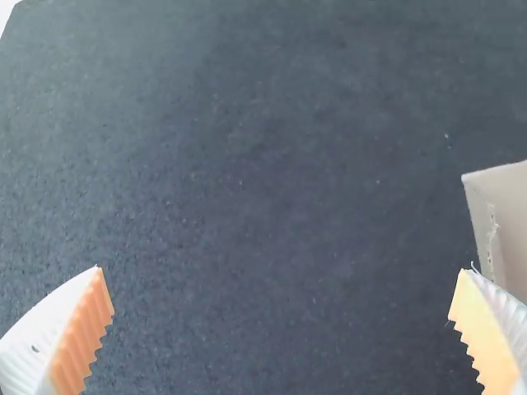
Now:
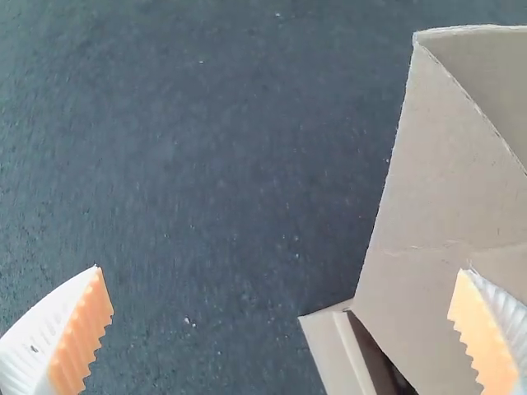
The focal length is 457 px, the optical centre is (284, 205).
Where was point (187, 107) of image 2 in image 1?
[365, 227]
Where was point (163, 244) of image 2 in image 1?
[336, 356]
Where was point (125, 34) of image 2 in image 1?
[300, 143]
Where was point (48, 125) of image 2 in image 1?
[221, 228]
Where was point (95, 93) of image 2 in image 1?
[272, 203]
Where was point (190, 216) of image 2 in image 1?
[364, 332]
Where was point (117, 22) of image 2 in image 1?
[290, 129]
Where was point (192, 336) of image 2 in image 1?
out of view
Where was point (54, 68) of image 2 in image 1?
[225, 169]
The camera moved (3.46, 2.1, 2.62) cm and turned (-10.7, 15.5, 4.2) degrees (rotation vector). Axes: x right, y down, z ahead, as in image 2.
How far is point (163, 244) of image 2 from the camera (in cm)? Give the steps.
Match in image 1: (336, 356)
Lens distortion: too large to triangulate
Estimated depth: about 26.9 cm
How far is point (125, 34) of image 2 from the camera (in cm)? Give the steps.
Match in image 1: (300, 143)
Lens distortion: too large to triangulate
Estimated depth: about 31.0 cm
